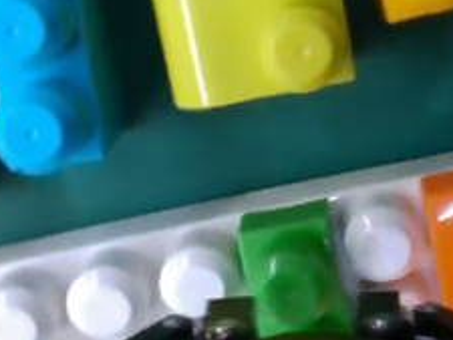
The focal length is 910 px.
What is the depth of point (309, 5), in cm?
28.9
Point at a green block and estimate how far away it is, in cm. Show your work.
Position in the image: (288, 244)
Edges: (248, 283), (335, 265)
Span in pixels = √((335 - 248)² + (283 - 265)²) = 89 px
Physical span ≈ 3.0 cm
Distance = focal length · physical span / span in pixels = 910 · 3.0 / 89 = 30.7 cm
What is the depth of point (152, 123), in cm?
33.9
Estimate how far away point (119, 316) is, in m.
0.31
